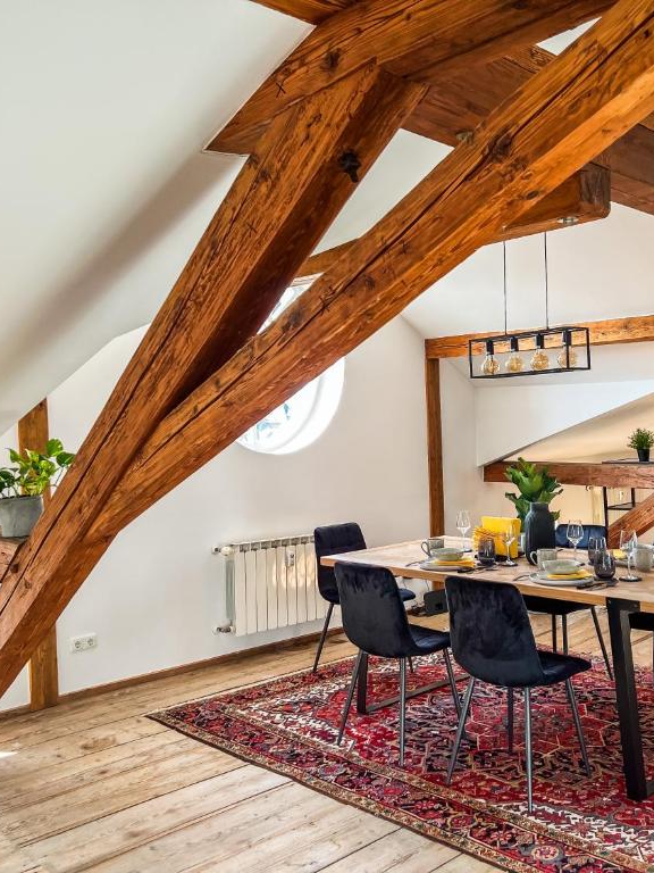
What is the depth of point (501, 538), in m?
4.020
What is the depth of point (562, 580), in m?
3.363
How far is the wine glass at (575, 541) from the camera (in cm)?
388.7
